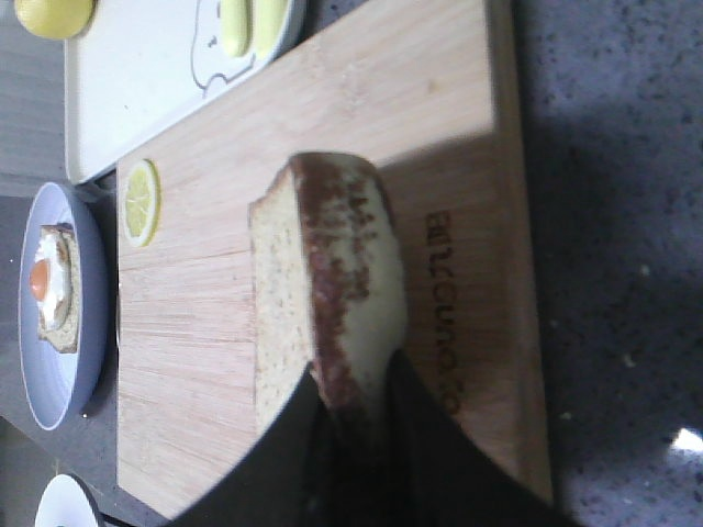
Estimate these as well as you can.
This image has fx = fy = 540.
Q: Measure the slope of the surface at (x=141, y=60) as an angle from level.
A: Around 0°.
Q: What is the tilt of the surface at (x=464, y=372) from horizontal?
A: Around 2°.
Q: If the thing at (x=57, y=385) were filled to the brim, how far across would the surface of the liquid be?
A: Around 220 millimetres.
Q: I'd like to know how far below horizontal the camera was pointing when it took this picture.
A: Around 42°.
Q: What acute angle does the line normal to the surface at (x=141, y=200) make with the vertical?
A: Around 2°.
